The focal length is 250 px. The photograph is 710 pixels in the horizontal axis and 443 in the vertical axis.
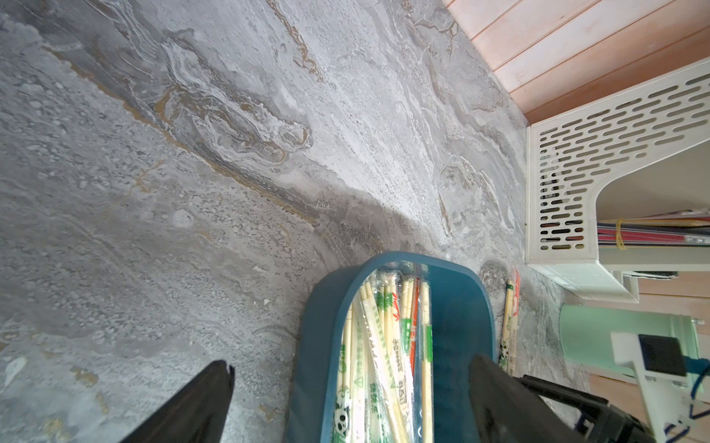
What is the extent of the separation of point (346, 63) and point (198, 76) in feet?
0.421

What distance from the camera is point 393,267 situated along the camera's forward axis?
201 millimetres

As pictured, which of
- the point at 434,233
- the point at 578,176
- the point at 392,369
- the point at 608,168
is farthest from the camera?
the point at 578,176

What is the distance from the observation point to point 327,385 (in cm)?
11.6

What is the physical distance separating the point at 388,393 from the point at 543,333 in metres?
0.392

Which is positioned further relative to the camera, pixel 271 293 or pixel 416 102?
pixel 416 102

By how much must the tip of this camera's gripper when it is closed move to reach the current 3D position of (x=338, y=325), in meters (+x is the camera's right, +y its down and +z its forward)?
(-0.005, -0.005, 0.027)

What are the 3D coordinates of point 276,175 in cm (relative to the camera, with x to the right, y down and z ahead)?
(-5.2, -3.5, 18.0)

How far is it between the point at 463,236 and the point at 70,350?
1.111ft

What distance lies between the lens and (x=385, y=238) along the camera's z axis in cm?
23.6

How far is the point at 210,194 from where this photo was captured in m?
0.154

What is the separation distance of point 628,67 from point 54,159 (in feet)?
2.277

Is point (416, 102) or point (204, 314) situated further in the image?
point (416, 102)

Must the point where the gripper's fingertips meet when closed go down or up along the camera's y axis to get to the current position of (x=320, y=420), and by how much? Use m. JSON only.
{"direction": "down", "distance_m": 0.033}

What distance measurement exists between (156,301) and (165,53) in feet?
0.446

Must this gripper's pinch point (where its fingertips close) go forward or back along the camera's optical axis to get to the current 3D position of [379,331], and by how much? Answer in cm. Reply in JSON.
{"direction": "forward", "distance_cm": 9.3}

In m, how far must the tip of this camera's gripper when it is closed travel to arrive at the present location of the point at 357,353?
0.087

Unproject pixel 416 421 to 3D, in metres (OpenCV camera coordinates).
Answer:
(0.054, 0.146, 0.200)

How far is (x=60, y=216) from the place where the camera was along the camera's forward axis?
11.7 centimetres

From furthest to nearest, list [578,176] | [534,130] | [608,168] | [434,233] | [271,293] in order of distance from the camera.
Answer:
1. [534,130]
2. [578,176]
3. [608,168]
4. [434,233]
5. [271,293]

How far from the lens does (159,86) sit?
0.145 meters

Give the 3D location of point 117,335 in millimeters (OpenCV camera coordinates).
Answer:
(-116, 51, 124)

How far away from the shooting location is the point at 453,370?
8.38 inches

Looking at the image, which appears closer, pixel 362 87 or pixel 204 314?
pixel 204 314

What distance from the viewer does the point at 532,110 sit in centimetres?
50.3

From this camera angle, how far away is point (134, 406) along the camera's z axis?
0.125m

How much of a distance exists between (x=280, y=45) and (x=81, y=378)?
0.224m
